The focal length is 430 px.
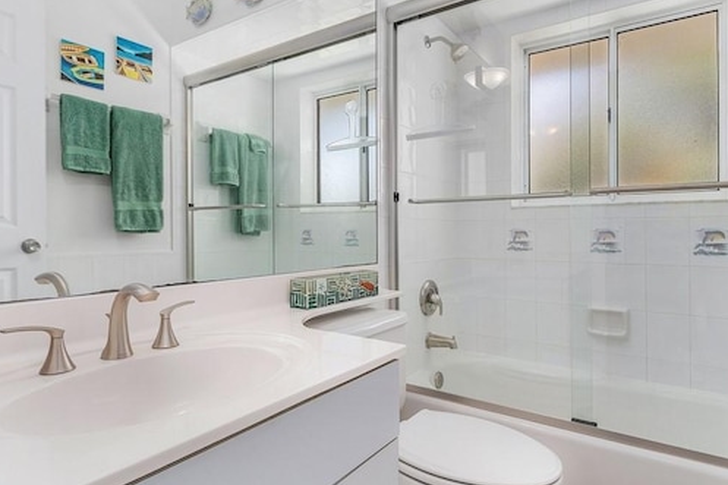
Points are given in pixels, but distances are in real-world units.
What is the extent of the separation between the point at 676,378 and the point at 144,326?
2.10 m

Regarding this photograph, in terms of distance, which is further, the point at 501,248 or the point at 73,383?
the point at 501,248

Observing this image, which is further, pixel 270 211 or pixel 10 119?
pixel 270 211

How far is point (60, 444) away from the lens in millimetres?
469

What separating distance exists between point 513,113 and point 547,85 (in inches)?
7.1

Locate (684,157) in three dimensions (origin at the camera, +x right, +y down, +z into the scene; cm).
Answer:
(137, -36, 180)

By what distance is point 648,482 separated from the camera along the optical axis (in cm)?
128

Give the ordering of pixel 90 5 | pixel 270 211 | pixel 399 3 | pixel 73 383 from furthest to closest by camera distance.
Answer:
pixel 399 3 > pixel 270 211 > pixel 90 5 > pixel 73 383

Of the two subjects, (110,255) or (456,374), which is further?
(456,374)

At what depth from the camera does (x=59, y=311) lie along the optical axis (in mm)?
836

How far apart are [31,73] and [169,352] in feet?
1.96

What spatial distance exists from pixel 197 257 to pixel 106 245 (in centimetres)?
21

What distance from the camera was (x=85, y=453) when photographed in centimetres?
45

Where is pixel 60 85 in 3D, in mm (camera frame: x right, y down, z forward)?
(-610, -316, 867)

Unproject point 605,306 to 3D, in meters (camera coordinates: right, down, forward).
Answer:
(1.10, 0.29, 1.93)

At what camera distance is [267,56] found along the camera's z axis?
136 centimetres

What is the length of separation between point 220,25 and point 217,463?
110 cm

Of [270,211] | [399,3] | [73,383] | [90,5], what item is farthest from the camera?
[399,3]

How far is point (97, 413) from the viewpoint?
2.42 feet

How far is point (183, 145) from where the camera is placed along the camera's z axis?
3.52 feet

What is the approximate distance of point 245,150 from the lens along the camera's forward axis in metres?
1.27

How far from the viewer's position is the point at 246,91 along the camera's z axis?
1.27 meters

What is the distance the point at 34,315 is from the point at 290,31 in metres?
1.15
